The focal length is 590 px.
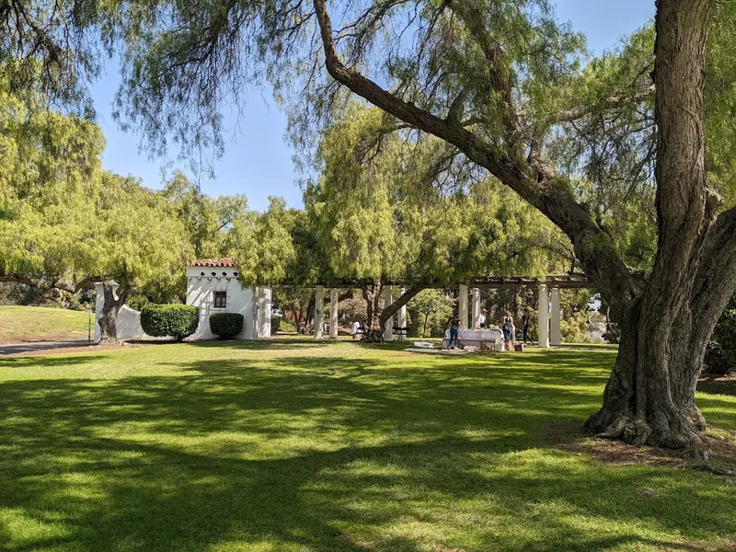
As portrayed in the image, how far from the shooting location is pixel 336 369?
1457 cm

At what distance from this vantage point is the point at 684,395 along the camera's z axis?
663 cm

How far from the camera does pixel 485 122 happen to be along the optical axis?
7535 mm

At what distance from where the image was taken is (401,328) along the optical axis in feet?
101

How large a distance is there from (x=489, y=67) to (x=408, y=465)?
5.10 m

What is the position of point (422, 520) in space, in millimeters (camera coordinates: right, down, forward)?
(375, 1675, 4031)

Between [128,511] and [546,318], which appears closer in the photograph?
[128,511]

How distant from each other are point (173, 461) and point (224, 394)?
456 cm

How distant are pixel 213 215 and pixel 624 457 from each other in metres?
33.8

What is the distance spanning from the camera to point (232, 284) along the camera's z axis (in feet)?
93.3

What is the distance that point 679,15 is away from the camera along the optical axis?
5.64 m

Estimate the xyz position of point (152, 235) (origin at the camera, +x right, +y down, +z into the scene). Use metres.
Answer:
(-6.87, -1.30, 18.72)

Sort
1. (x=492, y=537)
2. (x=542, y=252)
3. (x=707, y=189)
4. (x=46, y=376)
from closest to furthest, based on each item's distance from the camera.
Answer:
(x=492, y=537) → (x=707, y=189) → (x=46, y=376) → (x=542, y=252)

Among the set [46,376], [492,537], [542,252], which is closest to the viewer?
[492,537]

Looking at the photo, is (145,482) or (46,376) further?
(46,376)

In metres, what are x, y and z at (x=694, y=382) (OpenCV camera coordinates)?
(3.70, 1.20, 6.66)

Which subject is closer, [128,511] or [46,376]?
[128,511]

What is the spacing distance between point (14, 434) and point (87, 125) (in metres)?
4.40

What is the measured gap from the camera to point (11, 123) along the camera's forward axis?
866 cm

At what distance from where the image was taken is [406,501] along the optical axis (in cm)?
442

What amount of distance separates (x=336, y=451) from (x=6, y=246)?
1169 cm

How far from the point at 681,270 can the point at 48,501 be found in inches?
240

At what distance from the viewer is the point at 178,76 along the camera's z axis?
807cm
